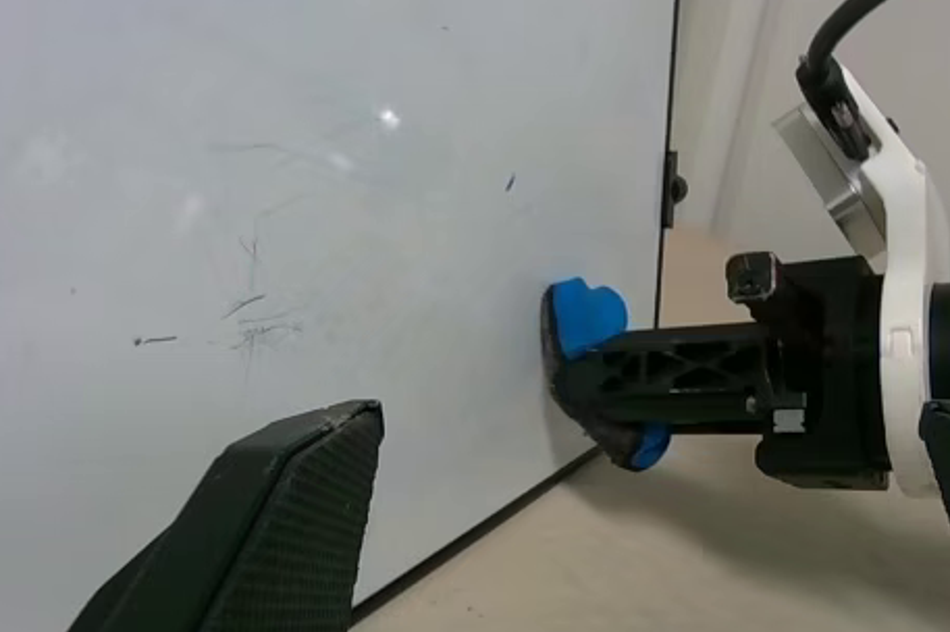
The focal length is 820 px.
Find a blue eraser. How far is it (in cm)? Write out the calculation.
Position in the image: (591, 314)
Endpoints: (578, 279), (598, 344)
Span in the image = √((598 - 578)² + (344 - 279)²) = 68 px
Physical span ≈ 2.1 cm
Distance from the camera = focal length · physical span / span in the image = 820 · 2.1 / 68 = 25.3 cm
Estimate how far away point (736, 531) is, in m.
0.277
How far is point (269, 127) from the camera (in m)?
0.150
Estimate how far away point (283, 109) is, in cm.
15.3
